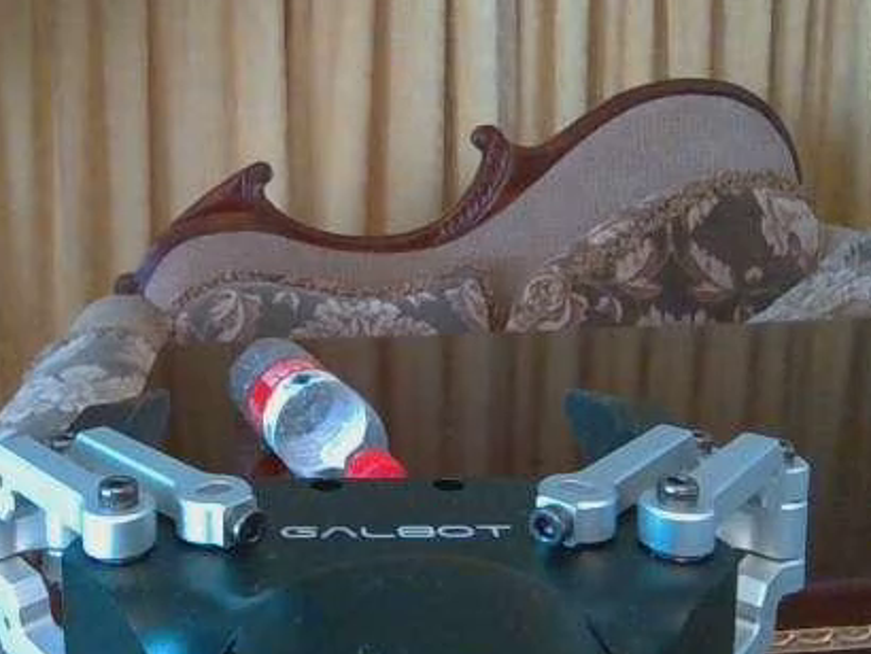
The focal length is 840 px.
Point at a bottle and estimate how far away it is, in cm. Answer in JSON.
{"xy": [313, 421], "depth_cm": 53.7}
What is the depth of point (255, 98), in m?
2.487
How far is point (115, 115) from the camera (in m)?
2.469
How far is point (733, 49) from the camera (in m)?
2.624
